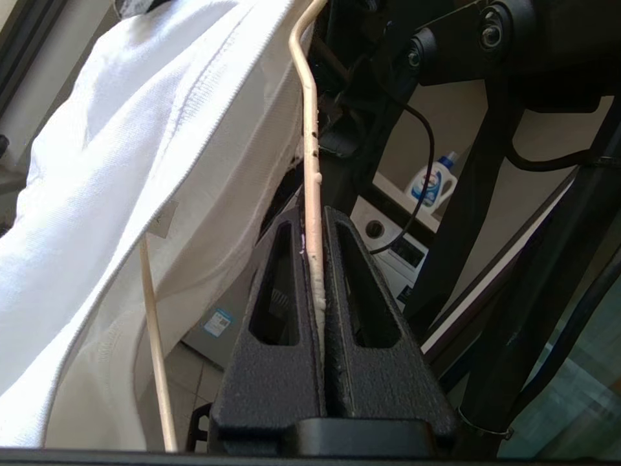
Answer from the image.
Question: What's the depth to point (x=2, y=211)?
1) 52.3 centimeters
2) 24.1 centimeters
3) 113.4 centimeters
4) 245.9 centimeters
Answer: 3)

Question: What distance is there between point (x=35, y=81) and point (x=92, y=21)?
1) 22.8 centimeters
2) 11.6 centimeters
Answer: 1)

Question: Depth of point (x=58, y=59) from the viewer?
1) 24.7 centimeters
2) 51.1 centimeters
3) 105.8 centimeters
Answer: 3)

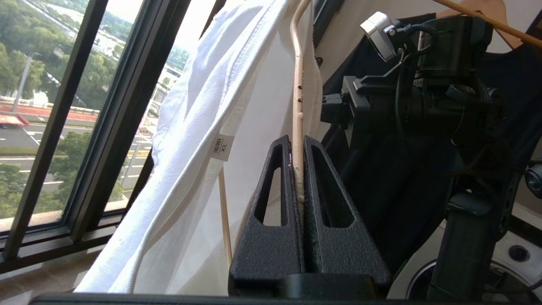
Question: What's the depth to point (x=66, y=269)?
1) 67.0 centimeters
2) 122.5 centimeters
Answer: 1)

Question: What distance is there between point (x=81, y=192) and point (x=43, y=230)?
1) 33.6 centimeters
2) 13.5 centimeters
3) 21.3 centimeters
Answer: 2)

Question: Depth of point (x=87, y=206) from the viewer?
1) 262.9 centimeters
2) 133.0 centimeters
3) 67.3 centimeters
Answer: 3)

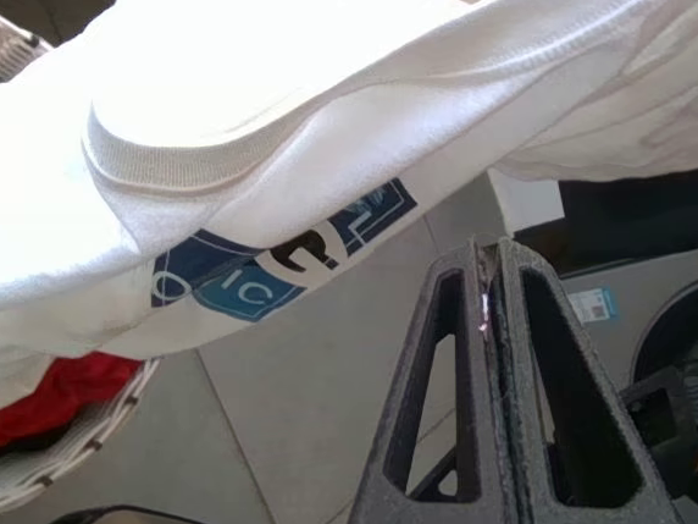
Question: What's the depth to point (x=599, y=308)?
1) 80.8 centimeters
2) 148.7 centimeters
Answer: 2)

Question: What distance is there between point (x=165, y=439) and point (x=269, y=365)?
1) 20.1 centimeters
2) 39.5 centimeters
Answer: 1)

Question: Depth of point (x=160, y=443) from the viewer?
1) 213.7 centimeters
2) 100.9 centimeters
3) 452.6 centimeters
4) 958.7 centimeters
Answer: 2)

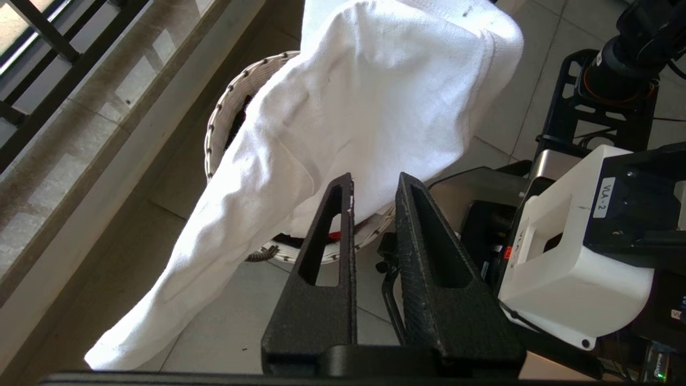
Question: What's the depth to point (x=142, y=216)?
1) 85.4 centimeters
2) 124.0 centimeters
3) 58.8 centimeters
Answer: 1)

Question: What distance is there between point (x=97, y=282) and point (x=227, y=105)?
1) 55.7 centimeters
2) 89.6 centimeters
Answer: 1)

Question: Depth of point (x=97, y=282) from the viewer?
1) 81.1 centimeters
2) 114.4 centimeters
3) 57.5 centimeters
Answer: 1)

